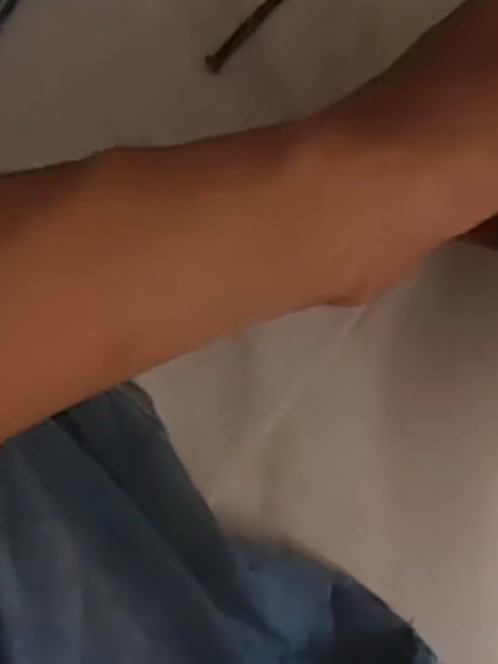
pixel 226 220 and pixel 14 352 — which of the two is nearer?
pixel 14 352

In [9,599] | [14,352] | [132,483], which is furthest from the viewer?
[132,483]

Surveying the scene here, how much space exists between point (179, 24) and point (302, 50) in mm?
49

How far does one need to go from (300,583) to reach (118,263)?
0.660 ft

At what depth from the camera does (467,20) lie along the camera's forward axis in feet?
0.916

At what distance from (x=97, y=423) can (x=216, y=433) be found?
0.176 ft

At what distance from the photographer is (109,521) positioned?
311 mm

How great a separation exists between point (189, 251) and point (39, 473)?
10.7 cm

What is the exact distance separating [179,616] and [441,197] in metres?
0.169

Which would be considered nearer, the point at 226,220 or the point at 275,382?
the point at 226,220

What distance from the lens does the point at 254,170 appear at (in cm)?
23.3

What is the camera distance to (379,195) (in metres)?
0.250

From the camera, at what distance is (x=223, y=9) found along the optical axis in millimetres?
366

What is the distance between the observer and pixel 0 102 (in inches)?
14.29

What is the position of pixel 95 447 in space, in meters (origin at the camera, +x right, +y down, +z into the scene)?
(-0.058, 0.044, 0.340)

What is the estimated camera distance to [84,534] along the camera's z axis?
11.78 inches

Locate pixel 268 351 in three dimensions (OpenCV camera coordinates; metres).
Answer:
(0.008, 0.008, 0.368)

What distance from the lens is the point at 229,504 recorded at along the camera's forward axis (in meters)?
0.377

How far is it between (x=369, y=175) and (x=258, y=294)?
0.136 feet

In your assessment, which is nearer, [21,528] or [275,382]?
[21,528]

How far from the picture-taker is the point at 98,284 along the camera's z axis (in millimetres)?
217

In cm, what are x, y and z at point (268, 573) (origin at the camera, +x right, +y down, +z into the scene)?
(0.8, 9.7, 36.1)

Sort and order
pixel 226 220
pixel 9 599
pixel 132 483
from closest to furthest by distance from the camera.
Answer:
1. pixel 226 220
2. pixel 9 599
3. pixel 132 483
